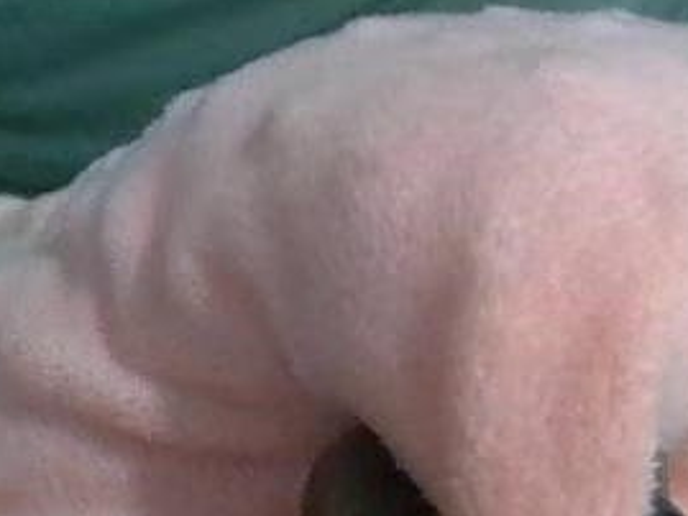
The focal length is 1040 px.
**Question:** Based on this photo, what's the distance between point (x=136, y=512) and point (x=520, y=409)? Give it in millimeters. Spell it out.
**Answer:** Fifty-nine millimetres

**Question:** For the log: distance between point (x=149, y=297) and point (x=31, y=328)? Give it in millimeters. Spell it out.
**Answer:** Twenty millimetres

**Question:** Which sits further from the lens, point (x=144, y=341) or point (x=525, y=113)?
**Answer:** Point (x=144, y=341)

